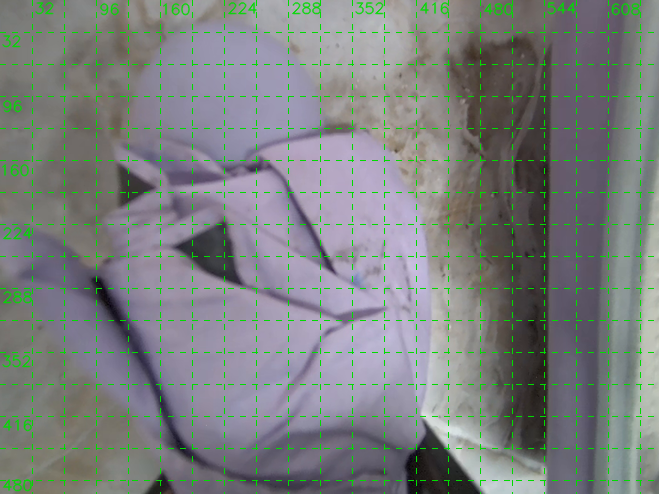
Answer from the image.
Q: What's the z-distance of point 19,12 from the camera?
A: approximately 7.9cm
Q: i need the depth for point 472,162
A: approximately 11.4cm
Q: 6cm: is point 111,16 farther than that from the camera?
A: yep
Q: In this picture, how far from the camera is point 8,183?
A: approximately 8.2cm
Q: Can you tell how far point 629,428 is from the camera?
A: approximately 8.1cm
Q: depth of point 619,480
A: approximately 8.4cm
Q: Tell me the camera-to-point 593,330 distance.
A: approximately 8.0cm
